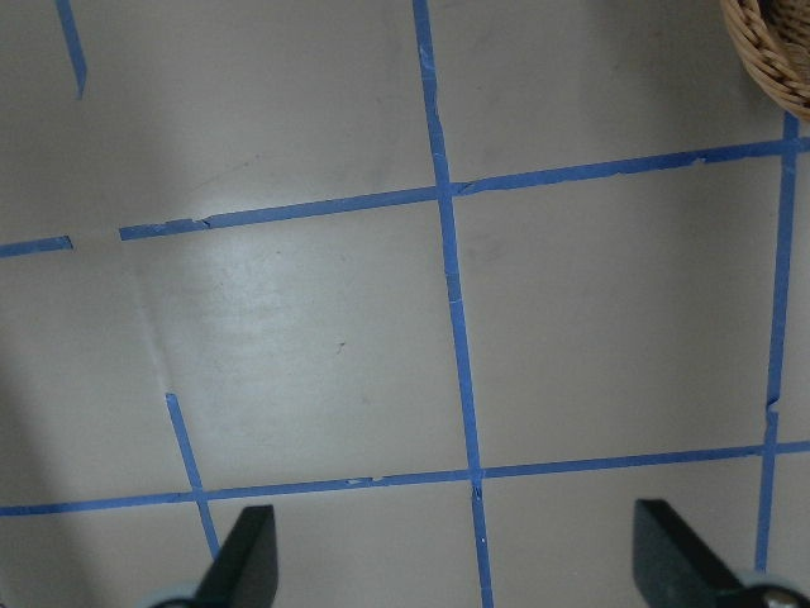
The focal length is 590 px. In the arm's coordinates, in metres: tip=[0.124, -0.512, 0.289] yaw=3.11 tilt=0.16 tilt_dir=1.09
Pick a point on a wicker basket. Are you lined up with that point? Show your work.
Wicker basket: at (766, 34)
Going straight down, the gripper lands at: (450, 281)
Gap right in the picture ≈ 0.170 m
Gap up in the picture ≈ 0.153 m
Picture right, in the arm's axes = (cos(yaw), sin(yaw)) = (cos(3.11), sin(3.11)) = (-1.000, 0.032)
Picture up, in the arm's axes = (-sin(yaw), cos(yaw)) = (-0.032, -1.000)
Move = gap right × picture right + gap up × picture up = 0.170 × (-1.000, 0.032) + 0.153 × (-0.032, -1.000) = (-0.175, -0.148) m
New position = tip + move = (0.124, -0.512) + (-0.175, -0.148) = (-0.051, -0.660) m
Length of the move = √((-0.175)² + (-0.148)²) = 0.229 m
Lined up (within 0.02 m)? 0.229 ≥ 0.02, so no
